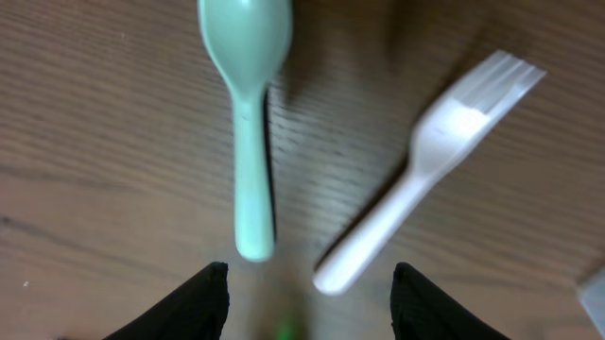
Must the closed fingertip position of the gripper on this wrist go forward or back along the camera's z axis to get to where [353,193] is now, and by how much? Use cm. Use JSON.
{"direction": "forward", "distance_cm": 6.5}

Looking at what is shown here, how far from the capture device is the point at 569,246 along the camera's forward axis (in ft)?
0.553

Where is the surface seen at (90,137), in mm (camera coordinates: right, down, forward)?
(-109, -16, 154)

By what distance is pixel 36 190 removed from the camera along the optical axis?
0.177m

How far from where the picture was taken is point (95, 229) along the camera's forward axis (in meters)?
0.192

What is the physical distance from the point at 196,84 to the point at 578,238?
0.212 meters

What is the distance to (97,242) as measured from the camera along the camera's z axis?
198mm

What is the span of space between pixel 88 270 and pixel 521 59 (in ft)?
0.921

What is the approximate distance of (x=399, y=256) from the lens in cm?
18.3

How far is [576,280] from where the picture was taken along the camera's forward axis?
0.182m

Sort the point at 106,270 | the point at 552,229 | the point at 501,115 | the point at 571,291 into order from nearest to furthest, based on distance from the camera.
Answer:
the point at 501,115, the point at 552,229, the point at 571,291, the point at 106,270

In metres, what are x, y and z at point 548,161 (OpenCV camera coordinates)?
(0.114, -0.004, 0.142)

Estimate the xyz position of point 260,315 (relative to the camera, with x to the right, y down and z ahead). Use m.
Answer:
(-0.033, 0.109, 0.228)

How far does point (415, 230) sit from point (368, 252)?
0.029 meters

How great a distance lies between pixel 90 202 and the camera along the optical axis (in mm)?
179

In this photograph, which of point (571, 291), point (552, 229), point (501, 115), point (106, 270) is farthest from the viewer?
point (106, 270)

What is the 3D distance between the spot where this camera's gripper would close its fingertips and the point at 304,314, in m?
0.147

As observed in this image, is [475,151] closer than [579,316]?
Yes

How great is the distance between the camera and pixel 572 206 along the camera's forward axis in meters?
0.154

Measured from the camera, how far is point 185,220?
18.1 cm

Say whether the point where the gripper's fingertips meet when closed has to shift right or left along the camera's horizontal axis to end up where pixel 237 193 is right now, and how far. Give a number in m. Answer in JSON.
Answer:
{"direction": "left", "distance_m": 0.034}

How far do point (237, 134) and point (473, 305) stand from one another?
0.189 metres

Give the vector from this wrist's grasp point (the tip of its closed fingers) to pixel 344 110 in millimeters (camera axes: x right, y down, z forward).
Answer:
(19, -60, 41)

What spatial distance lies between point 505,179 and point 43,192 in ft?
0.829

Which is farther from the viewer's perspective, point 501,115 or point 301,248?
point 301,248

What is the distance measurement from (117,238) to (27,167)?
0.204 ft
